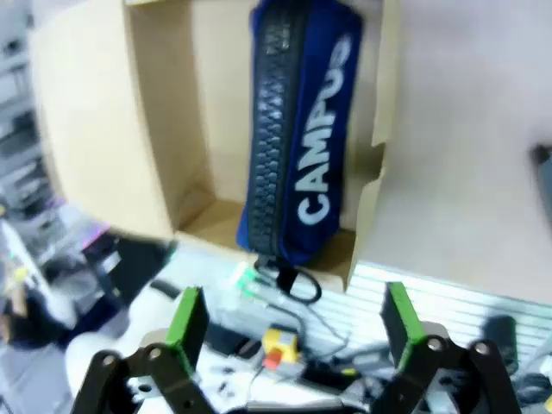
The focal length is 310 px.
Am I right that point [172, 219] is closer to the camera than point [368, 63], or not?
1: Yes
2: No
Answer: 2
which of point [262, 33] and point [398, 348] does the camera see from farther away
1: point [262, 33]
2: point [398, 348]
Answer: 1
Which is closer to the camera if you compare point [159, 385] and point [374, 291]?
1: point [159, 385]
2: point [374, 291]
Answer: 1
What depth would a depth sensor at the camera report for point [305, 84]?
1: 172 mm
2: 120 mm
3: 356 mm
4: 248 mm
Answer: 1
Any idea how far point [398, 348] is from point [159, 385]?
1: 88 mm
2: 125 mm
Answer: 1
